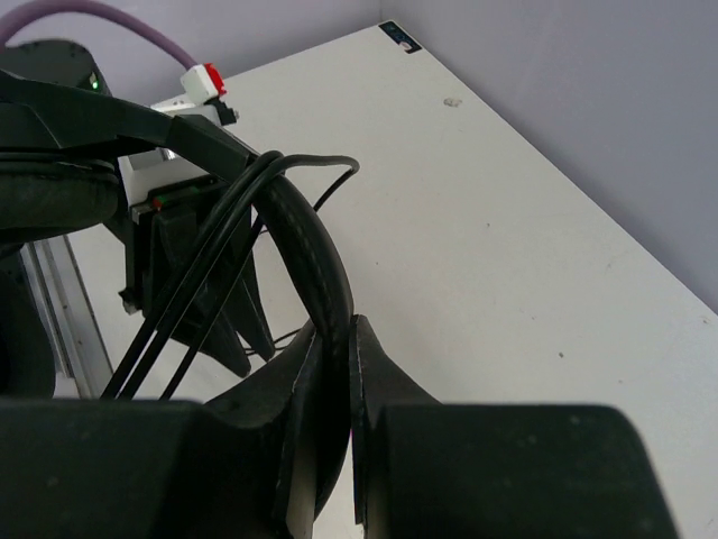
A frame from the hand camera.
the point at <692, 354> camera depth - 54.7 centimetres.
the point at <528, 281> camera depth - 59.8 centimetres.
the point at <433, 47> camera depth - 84.1 centimetres.
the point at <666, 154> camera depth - 55.0 centimetres.
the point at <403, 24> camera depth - 88.3 centimetres.
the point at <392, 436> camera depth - 4.0 centimetres.
